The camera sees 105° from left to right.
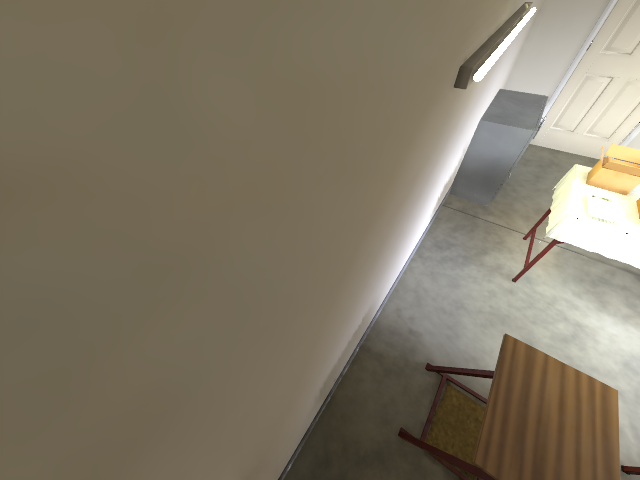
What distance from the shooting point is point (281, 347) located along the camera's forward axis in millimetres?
508

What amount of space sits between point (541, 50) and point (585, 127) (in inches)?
40.40

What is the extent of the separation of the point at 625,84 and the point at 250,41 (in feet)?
13.68

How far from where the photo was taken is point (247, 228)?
0.27 meters

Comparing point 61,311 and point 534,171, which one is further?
point 534,171

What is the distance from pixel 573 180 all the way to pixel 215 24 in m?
2.30

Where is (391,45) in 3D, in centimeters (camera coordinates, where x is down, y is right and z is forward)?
(-28.1, 10.3, 35.8)

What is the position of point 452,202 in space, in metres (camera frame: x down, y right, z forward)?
(-0.400, 1.412, 2.641)

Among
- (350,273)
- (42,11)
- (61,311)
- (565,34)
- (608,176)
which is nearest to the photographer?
(42,11)

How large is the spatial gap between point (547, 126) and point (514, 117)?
4.961ft

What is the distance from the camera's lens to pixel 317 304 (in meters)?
0.58

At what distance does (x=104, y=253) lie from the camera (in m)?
0.16

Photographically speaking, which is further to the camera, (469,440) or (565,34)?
(565,34)

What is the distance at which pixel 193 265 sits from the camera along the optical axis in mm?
229

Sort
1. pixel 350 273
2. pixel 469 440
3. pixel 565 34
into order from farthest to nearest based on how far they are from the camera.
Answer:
pixel 565 34 > pixel 469 440 > pixel 350 273

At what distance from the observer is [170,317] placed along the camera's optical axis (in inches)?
9.18

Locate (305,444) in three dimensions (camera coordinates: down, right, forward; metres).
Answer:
(1.172, -0.083, 1.421)

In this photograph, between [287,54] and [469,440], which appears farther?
[469,440]

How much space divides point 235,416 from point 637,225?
2.15 meters

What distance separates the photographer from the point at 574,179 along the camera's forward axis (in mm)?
1643

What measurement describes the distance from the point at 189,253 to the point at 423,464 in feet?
5.83

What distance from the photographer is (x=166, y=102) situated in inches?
6.16

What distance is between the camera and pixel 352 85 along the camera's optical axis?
0.32 m
